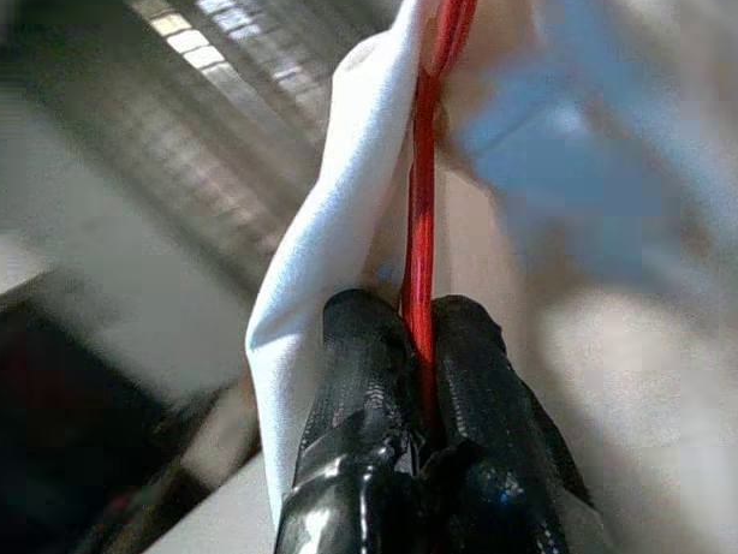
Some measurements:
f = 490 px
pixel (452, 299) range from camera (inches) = 3.6
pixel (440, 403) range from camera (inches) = 2.7
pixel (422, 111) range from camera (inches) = 3.6
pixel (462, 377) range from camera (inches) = 2.6
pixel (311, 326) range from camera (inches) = 3.7
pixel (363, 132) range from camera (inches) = 3.5
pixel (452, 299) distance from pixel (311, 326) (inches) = 1.1
